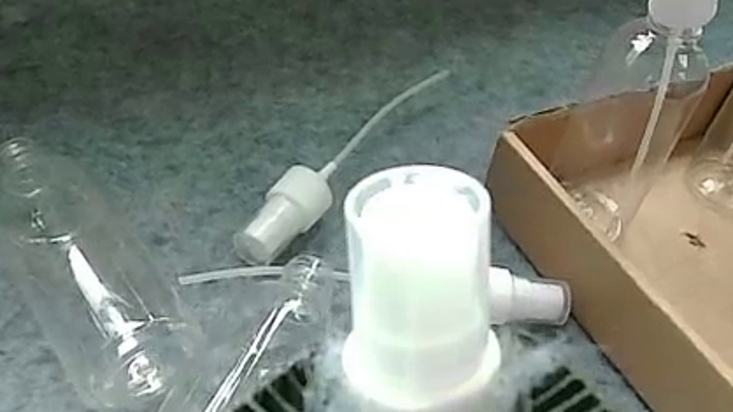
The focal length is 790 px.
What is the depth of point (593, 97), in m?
0.32
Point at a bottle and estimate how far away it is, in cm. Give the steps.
Pixel: (616, 148)
Opposite edges: (612, 39), (707, 83)
Size in pixels = √((707 - 612)² + (83 - 39)²) = 105 px
Actual size ≈ 4.0 cm
Distance from the camera = focal length · actual size / size in pixels = 790 · 4.0 / 105 = 30.1 cm
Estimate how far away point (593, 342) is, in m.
0.32
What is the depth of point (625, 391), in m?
0.31
